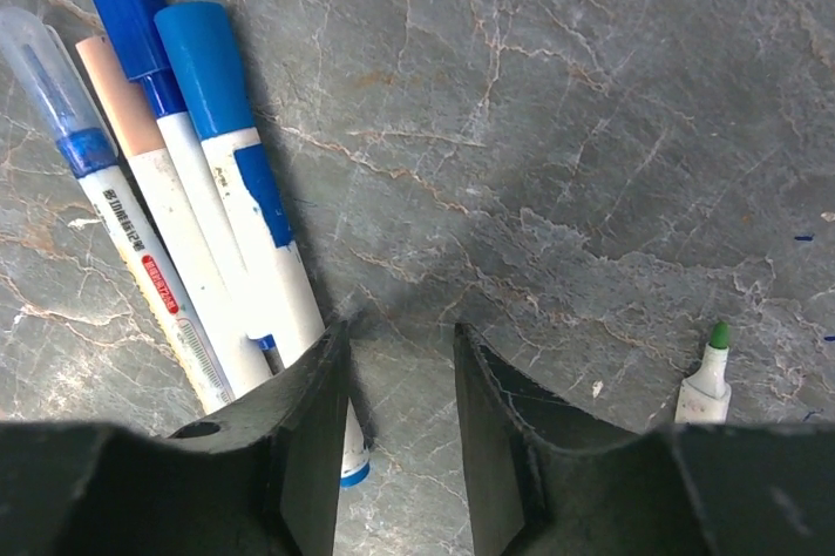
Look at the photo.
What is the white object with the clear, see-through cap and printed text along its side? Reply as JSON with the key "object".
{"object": "pen"}
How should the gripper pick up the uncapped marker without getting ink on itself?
Grip its white body, away from the tip.
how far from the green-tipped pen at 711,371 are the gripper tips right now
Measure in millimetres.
Something like 86 millimeters.
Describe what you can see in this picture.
Several pens and markers lie on a grey, marble-patterned surface with pale veins. Four of them are grouped side by side on the left, and another one is off by itself on the right. Two dark gripper fingers reach in from the bottom of the view.
